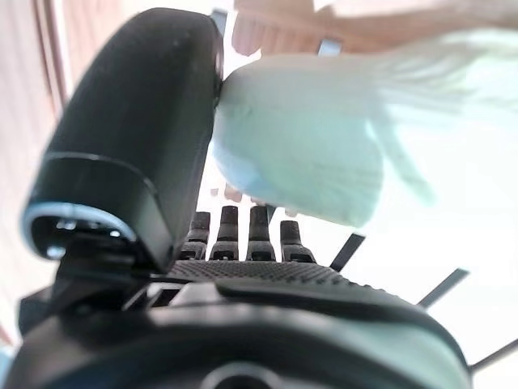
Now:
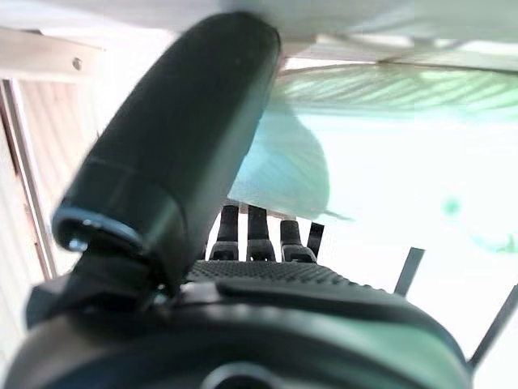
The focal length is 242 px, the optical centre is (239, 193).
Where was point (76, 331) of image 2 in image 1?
on the gripper
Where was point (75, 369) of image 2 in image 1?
on the gripper
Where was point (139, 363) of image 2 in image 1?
on the gripper
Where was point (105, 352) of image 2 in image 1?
on the gripper
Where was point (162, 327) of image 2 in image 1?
on the gripper
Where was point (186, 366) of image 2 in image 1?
on the gripper
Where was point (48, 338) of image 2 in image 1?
on the gripper
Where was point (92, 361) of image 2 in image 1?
on the gripper
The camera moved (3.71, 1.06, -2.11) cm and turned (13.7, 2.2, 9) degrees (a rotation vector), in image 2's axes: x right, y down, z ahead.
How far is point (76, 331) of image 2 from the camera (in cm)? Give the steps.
In image 1: it moves with the camera, so can't triangulate
Depth by eye ≈ 4.5 cm
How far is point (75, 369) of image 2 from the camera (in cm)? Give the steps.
In image 1: it moves with the camera, so can't triangulate
Depth by eye ≈ 4.1 cm
